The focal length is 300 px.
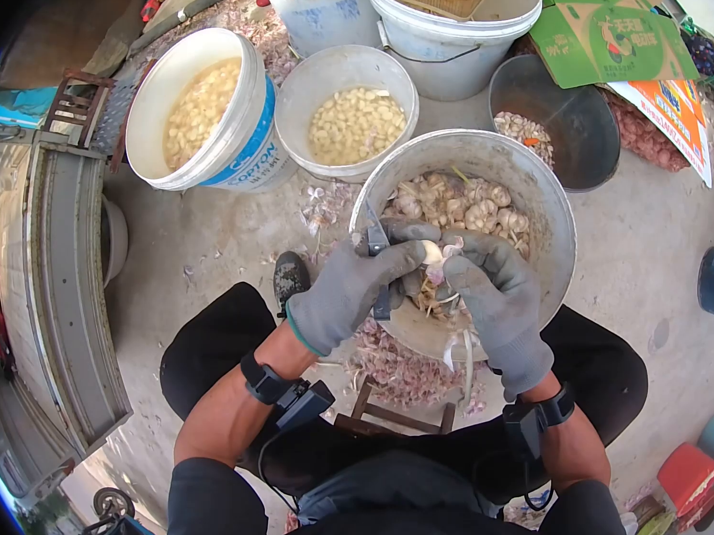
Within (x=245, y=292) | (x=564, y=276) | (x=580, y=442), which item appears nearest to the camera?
(x=580, y=442)

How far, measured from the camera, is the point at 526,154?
0.316 m

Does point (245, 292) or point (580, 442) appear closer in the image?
point (580, 442)

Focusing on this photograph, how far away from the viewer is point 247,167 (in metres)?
0.533

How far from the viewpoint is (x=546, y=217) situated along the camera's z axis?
37.7 centimetres

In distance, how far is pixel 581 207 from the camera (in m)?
0.608

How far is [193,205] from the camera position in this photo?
80.2cm

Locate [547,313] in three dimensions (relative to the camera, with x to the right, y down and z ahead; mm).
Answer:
(261, 63, 342)

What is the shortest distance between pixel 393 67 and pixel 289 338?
487 millimetres

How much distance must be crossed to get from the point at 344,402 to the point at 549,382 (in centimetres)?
65.3

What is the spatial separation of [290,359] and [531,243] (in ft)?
1.427

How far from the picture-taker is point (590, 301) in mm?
636

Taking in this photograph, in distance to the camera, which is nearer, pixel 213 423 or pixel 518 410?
pixel 518 410

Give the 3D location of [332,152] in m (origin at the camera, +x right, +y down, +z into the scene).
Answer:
(-0.061, -0.264, 0.640)

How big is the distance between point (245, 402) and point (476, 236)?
0.909 feet

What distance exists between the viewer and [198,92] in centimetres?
48.7

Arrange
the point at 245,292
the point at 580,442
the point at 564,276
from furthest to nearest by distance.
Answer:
the point at 245,292 → the point at 564,276 → the point at 580,442

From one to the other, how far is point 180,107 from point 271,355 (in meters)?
0.601

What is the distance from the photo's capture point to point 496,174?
1.469 ft

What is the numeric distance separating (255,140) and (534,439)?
23.53 inches

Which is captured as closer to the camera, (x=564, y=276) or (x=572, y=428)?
(x=572, y=428)

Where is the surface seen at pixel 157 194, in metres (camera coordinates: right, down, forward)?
(-0.701, -0.252, 0.828)

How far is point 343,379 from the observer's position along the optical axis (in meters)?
0.782
